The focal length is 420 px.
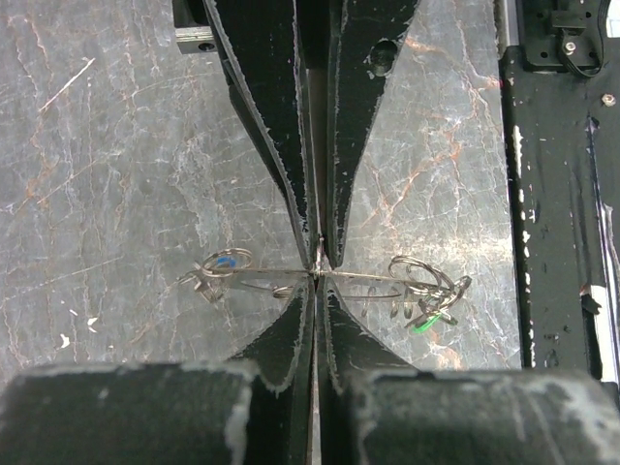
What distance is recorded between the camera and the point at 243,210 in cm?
34.5

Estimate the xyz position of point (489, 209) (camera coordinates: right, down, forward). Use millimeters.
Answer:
(143, -18, 329)

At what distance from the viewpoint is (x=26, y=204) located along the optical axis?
0.36 meters

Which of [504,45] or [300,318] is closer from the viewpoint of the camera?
[300,318]

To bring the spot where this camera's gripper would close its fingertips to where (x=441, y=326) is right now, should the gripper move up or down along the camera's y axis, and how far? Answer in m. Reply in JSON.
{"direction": "down", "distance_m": 0.052}

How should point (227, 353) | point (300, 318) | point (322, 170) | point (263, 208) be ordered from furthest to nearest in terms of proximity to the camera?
point (263, 208) → point (227, 353) → point (322, 170) → point (300, 318)

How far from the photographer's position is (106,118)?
376 mm

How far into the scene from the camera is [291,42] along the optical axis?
0.10 m

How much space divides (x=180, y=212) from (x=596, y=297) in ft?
1.09

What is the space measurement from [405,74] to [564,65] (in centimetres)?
13.2

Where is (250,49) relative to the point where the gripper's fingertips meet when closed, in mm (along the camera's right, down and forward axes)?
(-16, -62, -50)

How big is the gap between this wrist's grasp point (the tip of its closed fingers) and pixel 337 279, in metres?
0.18

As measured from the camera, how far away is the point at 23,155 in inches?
14.73

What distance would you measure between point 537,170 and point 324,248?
0.857 ft

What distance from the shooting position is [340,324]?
0.10m

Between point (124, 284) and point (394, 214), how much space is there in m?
0.22

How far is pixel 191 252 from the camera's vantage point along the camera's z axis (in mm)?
341

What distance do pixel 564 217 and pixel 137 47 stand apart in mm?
400

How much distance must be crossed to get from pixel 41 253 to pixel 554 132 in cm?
43.7

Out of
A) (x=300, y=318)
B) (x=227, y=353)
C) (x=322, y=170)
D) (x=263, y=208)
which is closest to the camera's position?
(x=300, y=318)

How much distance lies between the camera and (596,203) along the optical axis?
0.32 metres

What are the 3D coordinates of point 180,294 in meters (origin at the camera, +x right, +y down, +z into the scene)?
(-0.102, 0.049, 0.333)

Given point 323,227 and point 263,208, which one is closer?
point 323,227

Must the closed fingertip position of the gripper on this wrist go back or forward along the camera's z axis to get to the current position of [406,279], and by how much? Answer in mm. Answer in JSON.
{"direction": "forward", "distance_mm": 172}

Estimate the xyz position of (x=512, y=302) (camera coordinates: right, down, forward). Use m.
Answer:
(0.153, 0.053, 0.311)

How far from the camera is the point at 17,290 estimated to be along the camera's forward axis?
1.131 feet
